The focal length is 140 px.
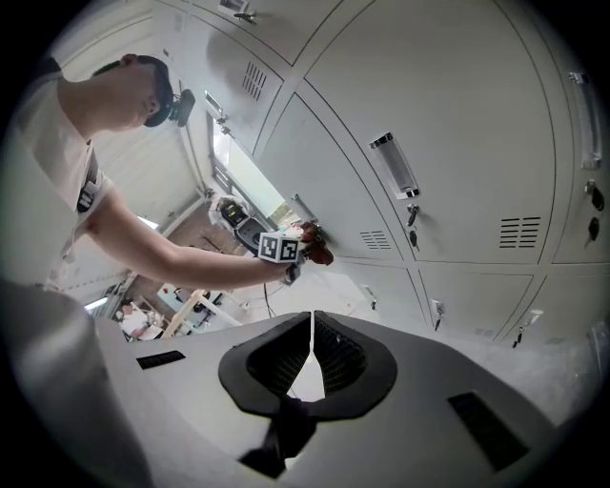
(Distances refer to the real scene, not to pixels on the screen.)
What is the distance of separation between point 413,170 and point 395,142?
0.152 feet

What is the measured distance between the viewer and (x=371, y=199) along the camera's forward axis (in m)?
0.252

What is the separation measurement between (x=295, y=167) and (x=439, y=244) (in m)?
0.339

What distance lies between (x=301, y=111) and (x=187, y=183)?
14.293 ft

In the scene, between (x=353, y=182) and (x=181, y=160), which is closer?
(x=353, y=182)

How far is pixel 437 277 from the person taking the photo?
26.6 cm

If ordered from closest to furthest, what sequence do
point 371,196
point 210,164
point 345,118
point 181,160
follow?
point 345,118 < point 371,196 < point 181,160 < point 210,164

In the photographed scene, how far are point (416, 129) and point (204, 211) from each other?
4.796 m

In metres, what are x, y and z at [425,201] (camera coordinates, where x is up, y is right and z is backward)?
(0.064, 0.186, -0.182)

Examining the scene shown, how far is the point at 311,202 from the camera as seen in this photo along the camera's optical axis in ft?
1.234

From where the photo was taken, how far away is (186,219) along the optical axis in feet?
11.459

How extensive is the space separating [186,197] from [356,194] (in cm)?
494.2

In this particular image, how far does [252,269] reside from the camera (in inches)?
13.35

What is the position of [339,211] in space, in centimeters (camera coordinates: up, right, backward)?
(7.6, 8.0, -33.3)

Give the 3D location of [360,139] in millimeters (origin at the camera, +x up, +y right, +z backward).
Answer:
(154, 81, -180)

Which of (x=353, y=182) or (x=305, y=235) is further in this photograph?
(x=305, y=235)

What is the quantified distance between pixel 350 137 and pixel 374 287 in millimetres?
514

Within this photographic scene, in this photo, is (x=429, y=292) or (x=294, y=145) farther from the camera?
(x=429, y=292)

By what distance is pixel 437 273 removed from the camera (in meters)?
0.257

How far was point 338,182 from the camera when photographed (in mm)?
271

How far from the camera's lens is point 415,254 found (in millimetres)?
272

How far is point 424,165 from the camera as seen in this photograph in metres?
0.147

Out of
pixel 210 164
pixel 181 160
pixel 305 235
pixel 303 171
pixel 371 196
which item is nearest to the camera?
pixel 371 196
